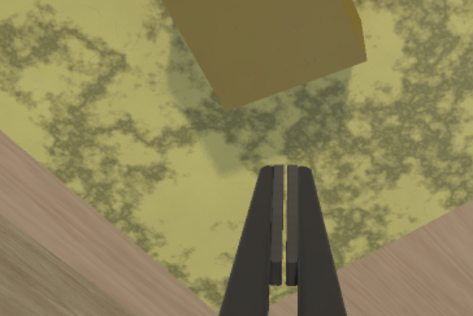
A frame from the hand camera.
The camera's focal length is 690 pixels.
If the gripper were to line up with the surface at 173,65, would it shift left or right? Answer: left
Sideways, where's the block at 267,11 compared to the fingertips in m? Answer: left 0.008 meters
how far forward along the tool axis is the block at 267,11 relative to the finger tips
(in m) Answer: approximately 0.115 meters
How far must I push the gripper forward so the fingertips line up with the surface at 173,65 in m? Answer: approximately 0.151 meters
